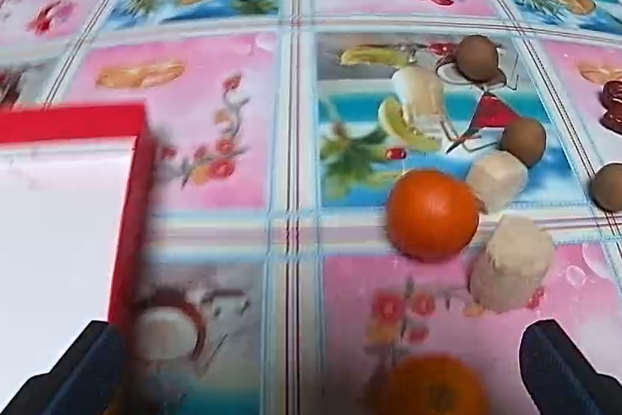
Side to side, the width of the orange seen at (430, 208) is about 3.2 cm.
The direct distance between the orange seen at (430, 208) and the round brown fruit seen at (476, 56) works out to 10.9 cm.
Of the round brown fruit seen at (476, 56) and the orange seen at (430, 208), the more distant from the viewpoint is the round brown fruit.
